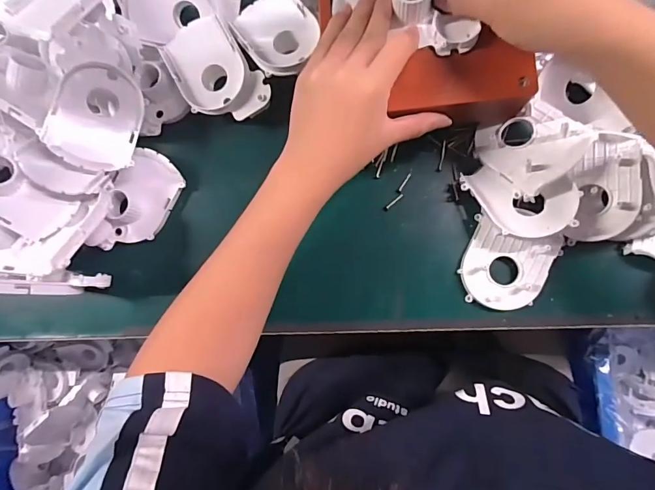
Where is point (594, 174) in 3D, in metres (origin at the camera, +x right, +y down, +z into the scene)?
(0.208, -0.055, 0.316)

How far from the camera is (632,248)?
32.6cm

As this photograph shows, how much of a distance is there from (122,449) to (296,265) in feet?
0.572

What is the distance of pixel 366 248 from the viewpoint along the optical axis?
1.169ft

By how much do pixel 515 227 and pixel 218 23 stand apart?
30.6cm

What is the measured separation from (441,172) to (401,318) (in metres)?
0.133

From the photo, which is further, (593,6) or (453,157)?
(453,157)

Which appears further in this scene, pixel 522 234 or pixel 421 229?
pixel 421 229

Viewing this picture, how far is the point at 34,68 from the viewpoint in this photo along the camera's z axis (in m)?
0.334

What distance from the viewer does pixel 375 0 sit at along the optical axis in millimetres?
294

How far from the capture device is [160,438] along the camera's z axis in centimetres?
25.9

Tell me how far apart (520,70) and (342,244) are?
18.6 centimetres

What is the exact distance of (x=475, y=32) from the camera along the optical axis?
288mm

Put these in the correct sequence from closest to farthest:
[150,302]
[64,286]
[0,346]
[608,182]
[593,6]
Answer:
[593,6] < [608,182] < [64,286] < [150,302] < [0,346]

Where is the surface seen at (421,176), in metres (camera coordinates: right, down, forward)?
(0.083, -0.061, 0.360)

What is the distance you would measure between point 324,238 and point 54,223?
0.226 meters

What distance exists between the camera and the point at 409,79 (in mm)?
296

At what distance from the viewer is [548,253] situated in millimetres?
332

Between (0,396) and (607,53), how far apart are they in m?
0.873

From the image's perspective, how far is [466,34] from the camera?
29.0 centimetres

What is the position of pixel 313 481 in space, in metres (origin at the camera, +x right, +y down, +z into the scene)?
(-0.007, 0.126, 0.215)

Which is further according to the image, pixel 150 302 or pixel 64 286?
pixel 150 302

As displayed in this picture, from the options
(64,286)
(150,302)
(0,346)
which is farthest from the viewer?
(0,346)
